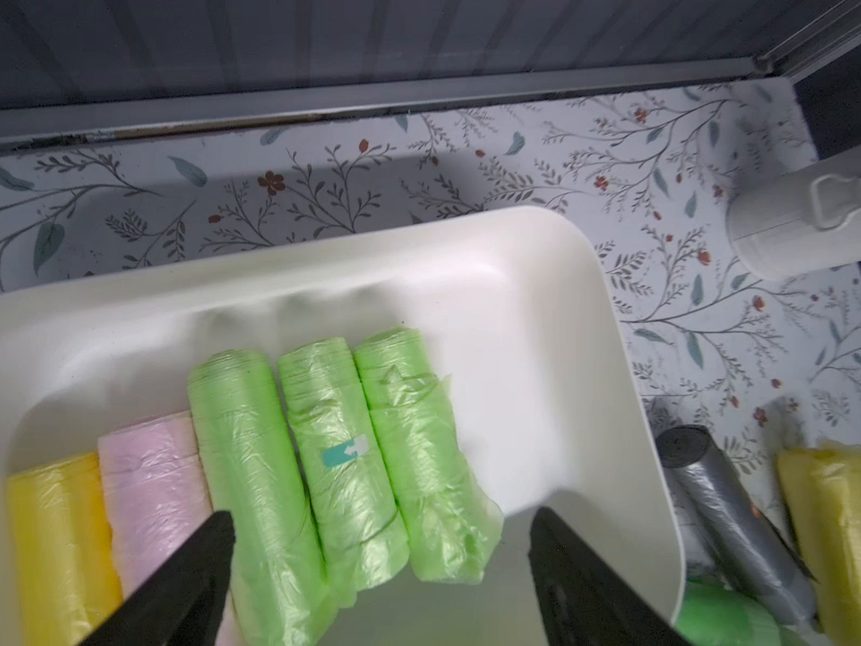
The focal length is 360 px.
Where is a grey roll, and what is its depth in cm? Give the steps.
Pixel: (725, 504)
Edges: (715, 544), (759, 512)
Apparent span = sqrt((759 - 715)^2 + (544 - 512)^2) = 54 px
Real span ≈ 4.0 cm
Distance from the camera = focal length * real span / apparent span = 360 * 4.0 / 54 = 26.7 cm
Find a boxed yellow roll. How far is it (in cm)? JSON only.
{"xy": [53, 532], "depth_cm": 17.6}
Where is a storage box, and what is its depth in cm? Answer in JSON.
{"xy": [115, 335], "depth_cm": 22.5}
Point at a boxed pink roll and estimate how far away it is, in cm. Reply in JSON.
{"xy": [154, 481], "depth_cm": 18.6}
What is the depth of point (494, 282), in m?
0.29
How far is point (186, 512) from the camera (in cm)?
19.0
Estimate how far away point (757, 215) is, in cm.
34.4
